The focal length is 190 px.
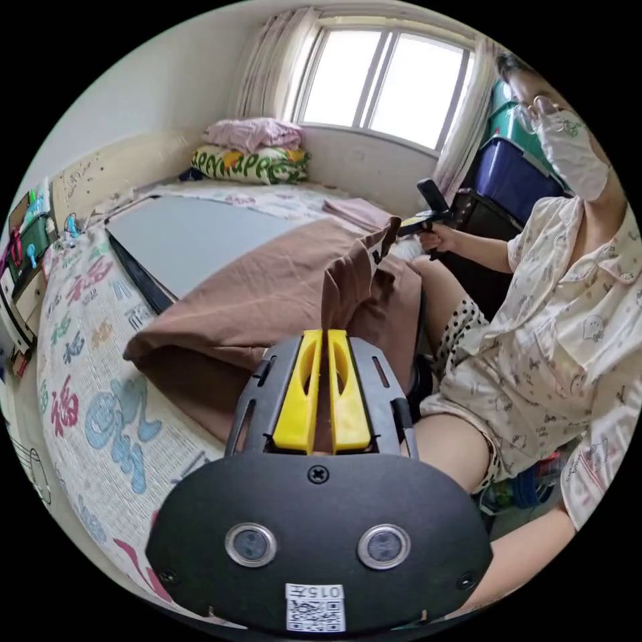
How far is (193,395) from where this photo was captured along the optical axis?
294 millimetres

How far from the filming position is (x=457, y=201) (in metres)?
1.17

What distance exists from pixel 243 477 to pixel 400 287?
0.65 meters

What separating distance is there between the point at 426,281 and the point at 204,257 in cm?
89.0

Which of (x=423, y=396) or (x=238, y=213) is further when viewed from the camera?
(x=238, y=213)

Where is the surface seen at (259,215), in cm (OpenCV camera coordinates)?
(-33.8, -59.4, 85.7)

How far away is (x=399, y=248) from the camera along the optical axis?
39.00 inches

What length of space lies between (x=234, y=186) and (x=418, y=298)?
6.622 feet

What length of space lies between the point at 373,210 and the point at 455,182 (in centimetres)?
96.8

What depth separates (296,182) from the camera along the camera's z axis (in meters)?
1.91

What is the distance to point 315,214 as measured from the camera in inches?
42.67

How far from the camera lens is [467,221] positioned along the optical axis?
36.92 inches

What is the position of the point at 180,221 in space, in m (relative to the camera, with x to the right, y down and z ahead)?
(-0.769, -0.579, 0.741)

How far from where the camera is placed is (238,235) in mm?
689

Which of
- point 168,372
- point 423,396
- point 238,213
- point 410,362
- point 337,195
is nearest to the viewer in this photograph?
point 168,372

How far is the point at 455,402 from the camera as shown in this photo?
0.49 metres

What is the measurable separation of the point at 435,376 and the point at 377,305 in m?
0.47

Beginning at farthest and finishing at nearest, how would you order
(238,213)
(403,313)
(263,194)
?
(263,194) > (238,213) > (403,313)

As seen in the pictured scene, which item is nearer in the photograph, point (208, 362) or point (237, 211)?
point (208, 362)

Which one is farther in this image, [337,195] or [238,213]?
[337,195]

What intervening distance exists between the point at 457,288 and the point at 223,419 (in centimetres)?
91.8

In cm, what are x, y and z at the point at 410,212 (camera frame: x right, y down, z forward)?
(100.4, -131.7, 177.9)

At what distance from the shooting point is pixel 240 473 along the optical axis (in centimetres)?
4.6
